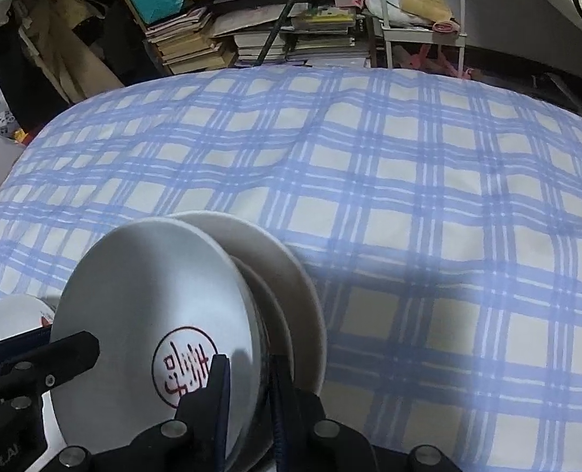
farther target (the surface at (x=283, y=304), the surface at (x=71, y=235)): The surface at (x=71, y=235).
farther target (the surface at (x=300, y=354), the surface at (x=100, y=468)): The surface at (x=300, y=354).
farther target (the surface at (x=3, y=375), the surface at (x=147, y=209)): The surface at (x=147, y=209).
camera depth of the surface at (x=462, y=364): 15.2 centimeters.
